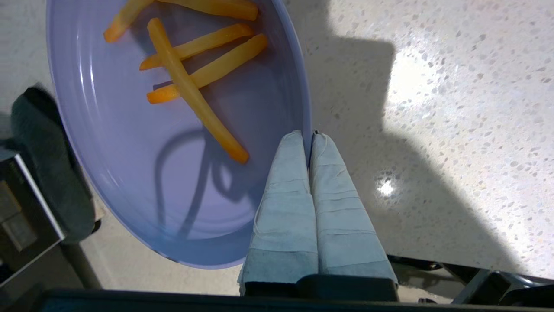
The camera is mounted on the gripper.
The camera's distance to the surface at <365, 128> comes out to 199 millimeters.
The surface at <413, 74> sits 177 millimeters from the camera.
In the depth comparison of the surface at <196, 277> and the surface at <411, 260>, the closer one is the surface at <411, 260>.
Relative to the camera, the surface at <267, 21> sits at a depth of 149 millimeters.
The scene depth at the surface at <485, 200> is 201 millimeters.
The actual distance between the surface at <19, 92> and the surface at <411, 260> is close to 367 millimeters.
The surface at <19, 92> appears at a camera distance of 238 millimeters.
